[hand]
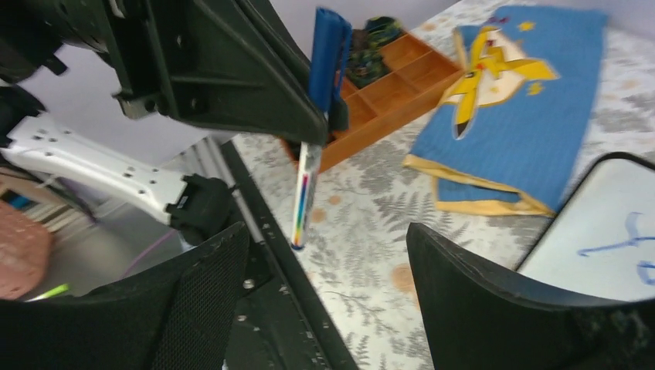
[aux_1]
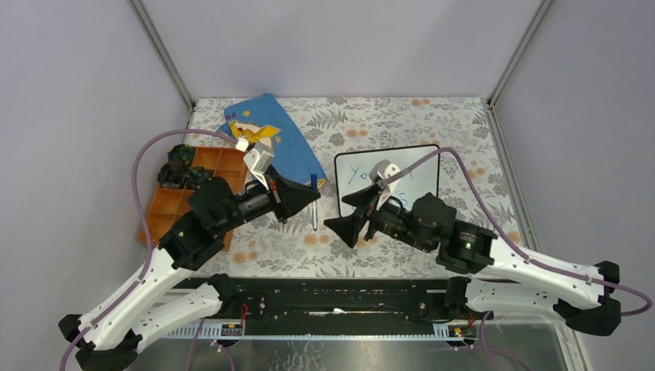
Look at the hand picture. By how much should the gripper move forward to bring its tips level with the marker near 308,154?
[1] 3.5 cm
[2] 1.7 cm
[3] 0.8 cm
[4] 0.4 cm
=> 1
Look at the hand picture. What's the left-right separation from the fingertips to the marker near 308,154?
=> Left 1.0 cm
